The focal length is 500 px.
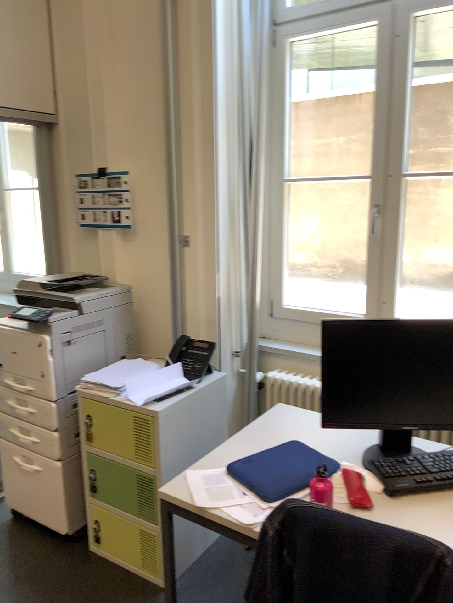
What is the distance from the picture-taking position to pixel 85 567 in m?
2.25

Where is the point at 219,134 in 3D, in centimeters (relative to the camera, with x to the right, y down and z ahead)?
(-3, -78, 244)

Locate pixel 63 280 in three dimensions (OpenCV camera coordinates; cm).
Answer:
(-85, -8, 264)

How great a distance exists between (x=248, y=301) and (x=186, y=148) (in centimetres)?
82

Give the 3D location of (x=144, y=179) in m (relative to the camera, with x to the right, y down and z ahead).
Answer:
(-0.42, -0.60, 2.59)

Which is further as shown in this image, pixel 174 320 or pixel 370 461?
pixel 174 320

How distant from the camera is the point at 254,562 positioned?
45.2 inches

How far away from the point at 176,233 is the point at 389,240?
1044 mm

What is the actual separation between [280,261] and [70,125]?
1.43m

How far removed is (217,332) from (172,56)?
53.1 inches

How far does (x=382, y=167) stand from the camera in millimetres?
2393

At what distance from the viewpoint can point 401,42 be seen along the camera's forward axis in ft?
7.56

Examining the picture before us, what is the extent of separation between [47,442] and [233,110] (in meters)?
1.85

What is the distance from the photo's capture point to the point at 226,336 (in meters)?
2.59

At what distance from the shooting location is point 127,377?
2.26 m

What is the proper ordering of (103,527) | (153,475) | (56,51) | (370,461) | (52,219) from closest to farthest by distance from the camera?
1. (370,461)
2. (153,475)
3. (103,527)
4. (56,51)
5. (52,219)

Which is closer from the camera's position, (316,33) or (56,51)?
(316,33)

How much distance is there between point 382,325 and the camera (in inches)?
61.9

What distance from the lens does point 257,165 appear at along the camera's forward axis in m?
2.56

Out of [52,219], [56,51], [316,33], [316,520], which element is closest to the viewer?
[316,520]

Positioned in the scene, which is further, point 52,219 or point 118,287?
point 52,219

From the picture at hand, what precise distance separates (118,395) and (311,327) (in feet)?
3.93

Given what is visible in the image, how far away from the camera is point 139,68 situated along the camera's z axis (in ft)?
8.16
